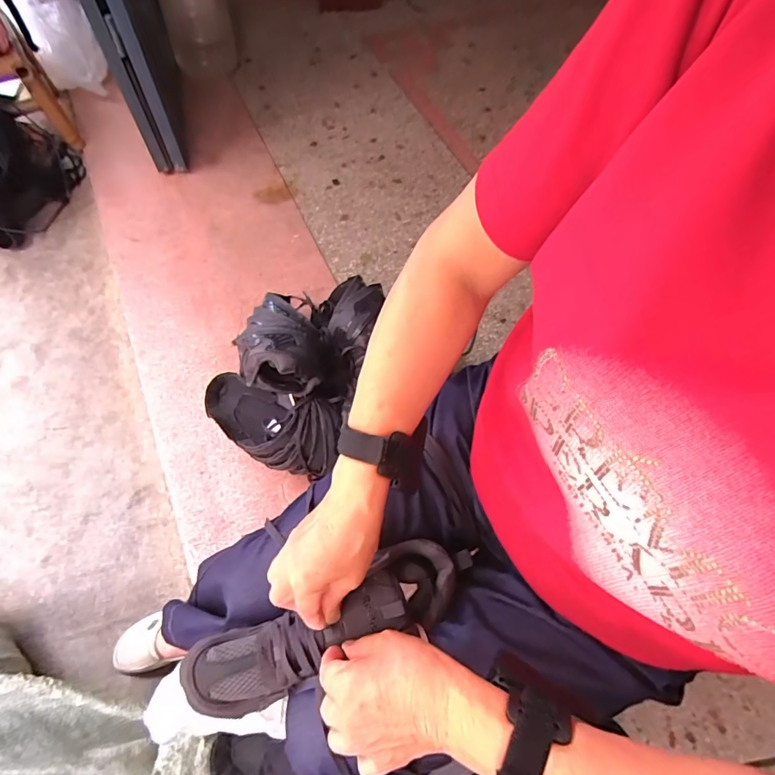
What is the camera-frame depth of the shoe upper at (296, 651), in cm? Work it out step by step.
Opposite edges: (185, 696), (472, 554)
Physical span across the view ≈ 28.5 cm
Span in the image = √((472 - 185)² + (696 - 554)²) = 320 px
Focal length ≈ 440 px
Distance = focal length · physical span / span in the image = 440 · 28.5 / 320 = 39.2 cm
